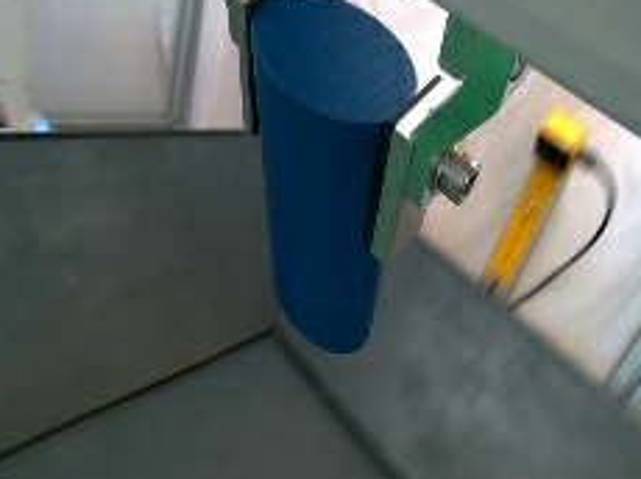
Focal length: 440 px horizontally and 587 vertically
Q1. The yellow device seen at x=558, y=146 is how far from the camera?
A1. 49.2 cm

